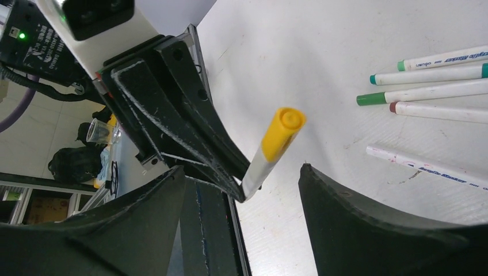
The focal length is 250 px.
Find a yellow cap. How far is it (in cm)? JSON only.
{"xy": [289, 121], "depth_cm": 9.9}
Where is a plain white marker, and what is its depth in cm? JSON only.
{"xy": [465, 114], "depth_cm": 20.9}
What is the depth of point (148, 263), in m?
0.09
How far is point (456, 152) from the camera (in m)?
0.21
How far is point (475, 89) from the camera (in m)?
0.21
